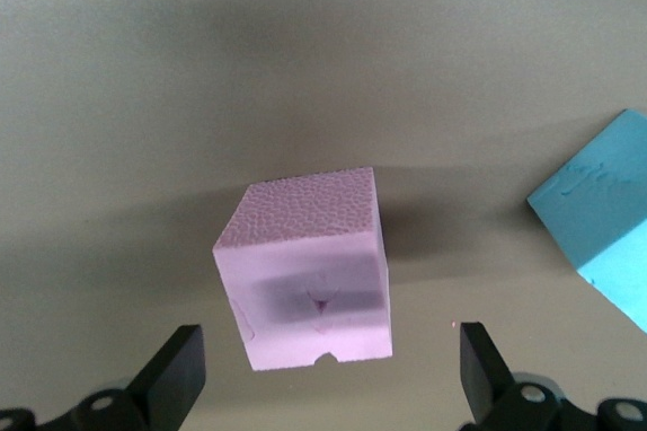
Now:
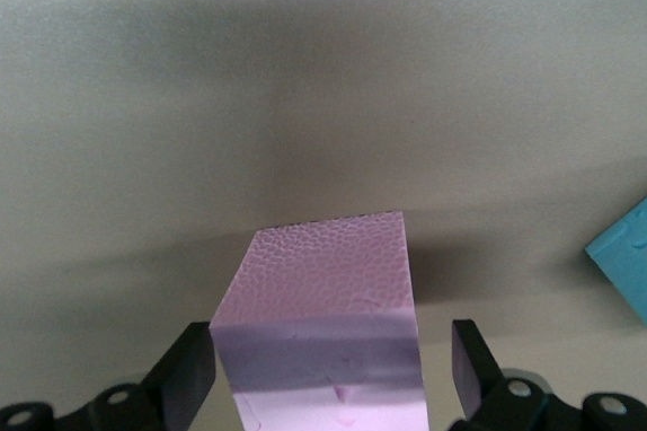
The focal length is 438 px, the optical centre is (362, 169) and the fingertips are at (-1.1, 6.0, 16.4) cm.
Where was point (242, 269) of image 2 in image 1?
[238, 211]
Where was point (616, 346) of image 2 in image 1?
[554, 285]
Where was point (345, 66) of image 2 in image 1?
[322, 43]
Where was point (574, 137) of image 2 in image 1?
[514, 103]
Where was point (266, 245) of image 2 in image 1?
[258, 194]
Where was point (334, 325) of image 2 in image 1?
[312, 247]
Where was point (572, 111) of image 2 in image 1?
[511, 81]
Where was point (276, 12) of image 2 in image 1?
out of view
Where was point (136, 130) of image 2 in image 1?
[148, 97]
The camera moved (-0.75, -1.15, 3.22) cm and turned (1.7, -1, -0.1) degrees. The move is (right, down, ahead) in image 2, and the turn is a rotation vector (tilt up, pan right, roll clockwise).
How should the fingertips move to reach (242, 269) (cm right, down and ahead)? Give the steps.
Same point in image 1: (238, 211)
Lens distortion: small
Corrected for the turn = (238, 211) rotated by (-1.7, 1, 0.1) degrees = (246, 224)
Parallax in y = 224 - 269 = -45 px
Pixels from centre = 224 - 169 = 55 px
Depth = (focal length * move down - pixels from centre * move ahead) / parallax = (438 * (-1.15) - 55 * 3.22) / (-45) = (-503.7 - 177.1) / (-45) = -680.8 / (-45) = 15.1 cm
Right of the camera = (x - centre x) * depth / focal length = (242 - 362) * 15.1 / 438 = -4.1 cm
Down from the camera = (y - centre y) * depth / focal length = (269 - 169) * 15.1 / 438 = 3.4 cm
From the fingertips = (right, down, depth) - fingertips = (-4.1, 3.4, 15.1) - (-1.1, 6.0, 16.4) = (-3.0, -2.6, -1.3) cm
Between the fingers? no
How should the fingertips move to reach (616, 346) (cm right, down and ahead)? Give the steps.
Same point in image 1: (554, 285)
Lens distortion: small
Corrected for the turn = (554, 285) rotated by (-1.7, 1, 0.1) degrees = (565, 300)
Parallax in x = 565 - 616 = -51 px
Pixels from centre = 565 - 362 = 203 px
Depth = (focal length * move right - pixels from centre * move ahead) / parallax = (438 * (-0.75) - 203 * 3.22) / (-51) = (-328.5 - 653.66) / (-51) = -982.16 / (-51) = 19.3 cm
Right of the camera = (x - centre x) * depth / focal length = (616 - 362) * 19.3 / 438 = 11.2 cm
Down from the camera = (y - centre y) * depth / focal length = (346 - 169) * 19.3 / 438 = 7.8 cm
From the fingertips = (right, down, depth) - fingertips = (11.2, 7.8, 19.3) - (-1.1, 6.0, 16.4) = (12.3, 1.8, 2.9) cm
Between the fingers? no
